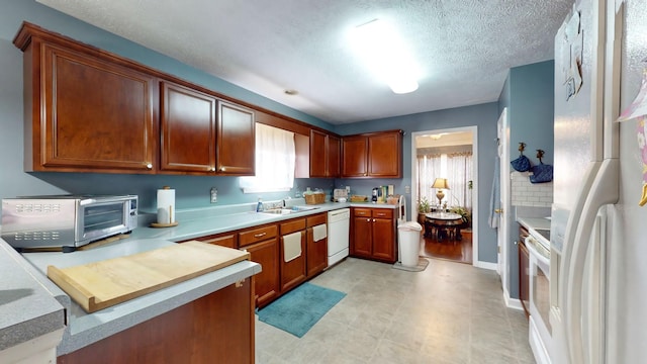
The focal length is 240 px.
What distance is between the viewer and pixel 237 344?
1091mm

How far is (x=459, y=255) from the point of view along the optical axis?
421 cm

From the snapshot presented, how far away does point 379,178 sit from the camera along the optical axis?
4.39 meters

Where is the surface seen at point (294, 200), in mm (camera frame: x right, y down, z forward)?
(-454, 295, 3854)

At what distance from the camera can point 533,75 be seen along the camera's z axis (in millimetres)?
2428

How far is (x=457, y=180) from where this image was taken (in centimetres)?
655

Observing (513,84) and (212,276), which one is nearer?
(212,276)

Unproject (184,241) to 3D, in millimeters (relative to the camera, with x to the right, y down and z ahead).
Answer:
(-997, 424, 1753)

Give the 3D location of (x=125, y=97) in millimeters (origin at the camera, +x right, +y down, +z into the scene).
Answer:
(-1411, -603, 1745)

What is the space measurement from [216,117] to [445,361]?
2751 millimetres

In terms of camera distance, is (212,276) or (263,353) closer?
(212,276)

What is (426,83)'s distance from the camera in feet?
9.52

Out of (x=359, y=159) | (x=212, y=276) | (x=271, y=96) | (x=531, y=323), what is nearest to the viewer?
(x=212, y=276)

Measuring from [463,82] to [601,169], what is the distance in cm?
277

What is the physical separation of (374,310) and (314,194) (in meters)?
2.05

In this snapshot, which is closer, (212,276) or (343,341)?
(212,276)

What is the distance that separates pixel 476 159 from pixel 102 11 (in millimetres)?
4391

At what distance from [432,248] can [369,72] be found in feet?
11.8

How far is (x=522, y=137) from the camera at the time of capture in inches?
97.7

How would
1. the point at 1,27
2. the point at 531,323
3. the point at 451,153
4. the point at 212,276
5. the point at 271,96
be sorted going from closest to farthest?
the point at 212,276, the point at 1,27, the point at 531,323, the point at 271,96, the point at 451,153

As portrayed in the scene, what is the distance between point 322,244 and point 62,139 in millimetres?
2750

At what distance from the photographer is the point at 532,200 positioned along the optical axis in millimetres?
2455

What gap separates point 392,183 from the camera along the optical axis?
4.39 meters
